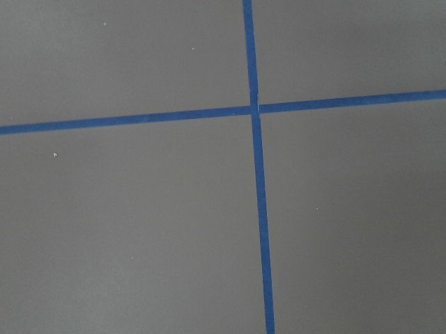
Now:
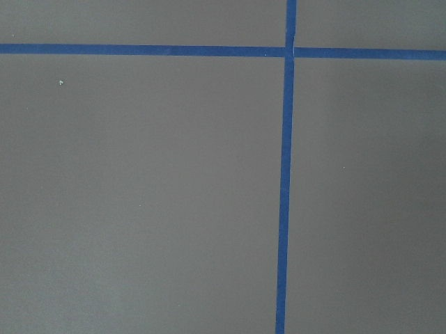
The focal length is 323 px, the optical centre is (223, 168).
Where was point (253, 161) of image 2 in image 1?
[232, 210]
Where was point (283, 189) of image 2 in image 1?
[262, 234]
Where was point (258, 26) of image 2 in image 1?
[224, 88]
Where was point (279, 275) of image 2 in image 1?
[266, 316]
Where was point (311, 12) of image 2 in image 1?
[271, 71]
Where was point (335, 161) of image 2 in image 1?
[308, 204]
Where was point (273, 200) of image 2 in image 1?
[254, 245]
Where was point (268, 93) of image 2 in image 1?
[239, 147]
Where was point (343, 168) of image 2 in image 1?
[316, 209]
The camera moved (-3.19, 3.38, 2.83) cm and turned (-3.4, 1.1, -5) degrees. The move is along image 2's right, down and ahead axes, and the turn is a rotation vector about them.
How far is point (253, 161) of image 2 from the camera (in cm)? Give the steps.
Match in image 1: (232, 210)
Lens distortion: small
Corrected for the turn = (232, 210) rotated by (3.4, -1.1, 5) degrees = (223, 191)
Parallax in x = 223 - 253 = -30 px
Pixels from centre = 223 - 223 = 0 px
Depth = (focal length * move right - pixels from centre * move ahead) / parallax = (323 * (-3.19) - 0 * 2.83) / (-30) = (-1030.37 - 0) / (-30) = -1030.37 / (-30) = 34.3 cm
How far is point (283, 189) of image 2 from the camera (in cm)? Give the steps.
Match in image 1: (262, 234)
Lens distortion: small
Corrected for the turn = (262, 234) rotated by (3.4, -1.1, 5) degrees = (250, 217)
Parallax in x = 250 - 283 = -33 px
Pixels from centre = 250 - 223 = 27 px
Depth = (focal length * move right - pixels from centre * move ahead) / parallax = (323 * (-3.19) - 27 * 2.83) / (-33) = (-1030.37 - 76.41) / (-33) = -1106.78 / (-33) = 33.5 cm
